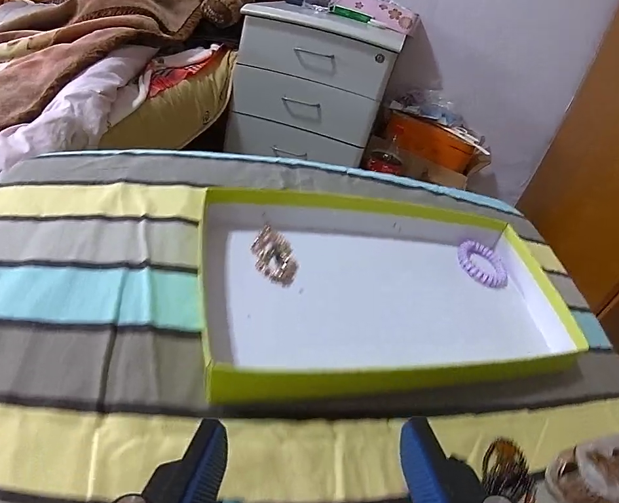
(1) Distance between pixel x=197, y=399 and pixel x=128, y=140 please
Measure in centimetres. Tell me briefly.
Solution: Somewhere around 68.2 centimetres.
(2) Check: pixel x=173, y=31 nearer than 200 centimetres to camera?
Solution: yes
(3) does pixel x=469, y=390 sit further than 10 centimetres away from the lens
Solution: yes
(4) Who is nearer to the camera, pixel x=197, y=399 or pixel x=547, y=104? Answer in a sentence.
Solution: That's pixel x=197, y=399.
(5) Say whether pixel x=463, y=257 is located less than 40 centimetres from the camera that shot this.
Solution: yes
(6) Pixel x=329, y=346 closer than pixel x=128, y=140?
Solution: yes
